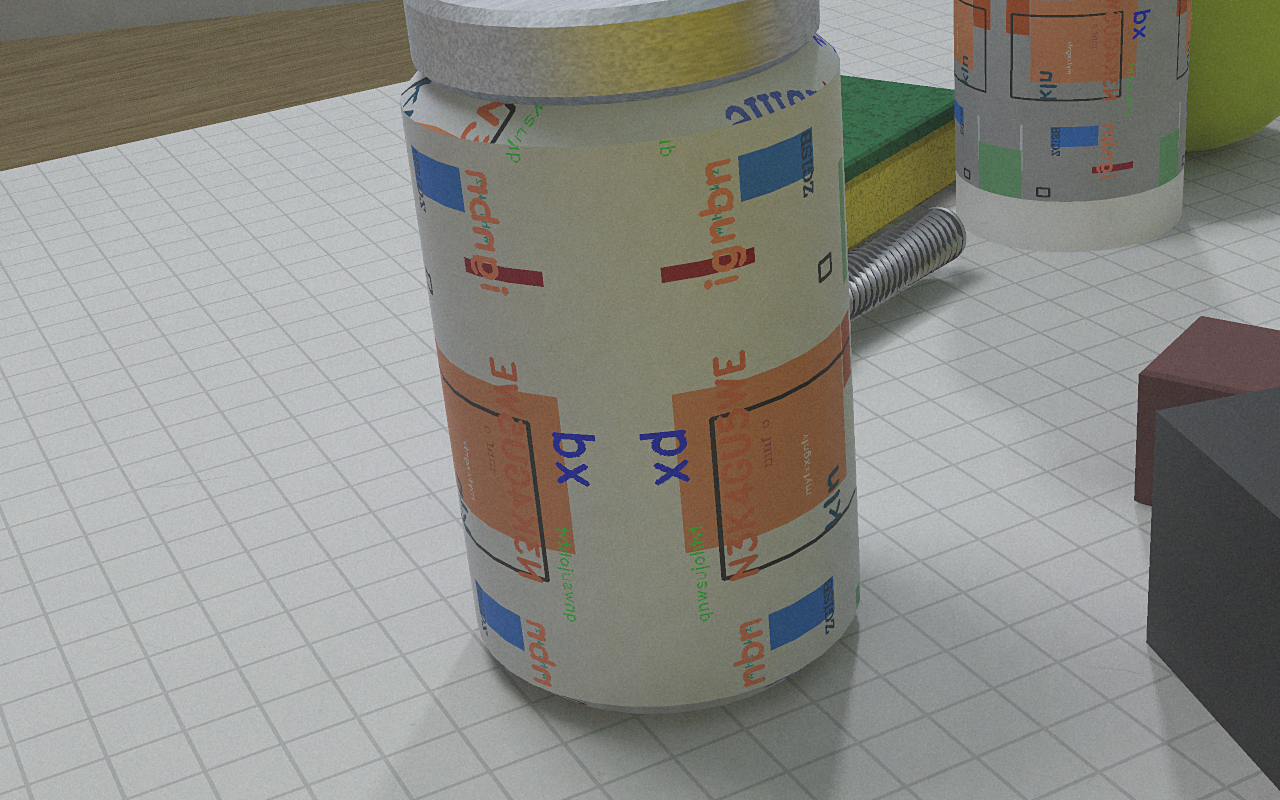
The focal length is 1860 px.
Query: How far into the scene is the jar located at x=641, y=336, counting from the camera?
(A) 0.300m (B) 0.209m (C) 0.431m (D) 0.620m
Result: (A) 0.300m
Query: Tell me how far it is between the jar located at x=641, y=336 and the spot at x=509, y=29.
(A) 0.025m (B) 0.053m
Result: (B) 0.053m
Query: Let me check the distance from the spot at x=642, y=502 to the spot at x=403, y=43.
(A) 0.955m (B) 1.745m (C) 3.190m
Result: (C) 3.190m
Query: Need depth of the spot at x=642, y=502 from the camera.
(A) 0.628m (B) 1.259m (C) 0.314m
Result: (C) 0.314m
Query: Camera distance of the spot at x=509, y=29?
(A) 0.284m (B) 0.165m (C) 0.096m
Result: (A) 0.284m
Query: Which has the larger distance to the camera, the spot at x=403, y=43 or the spot at x=514, y=477?
(A) the spot at x=403, y=43 (B) the spot at x=514, y=477
Result: (A) the spot at x=403, y=43
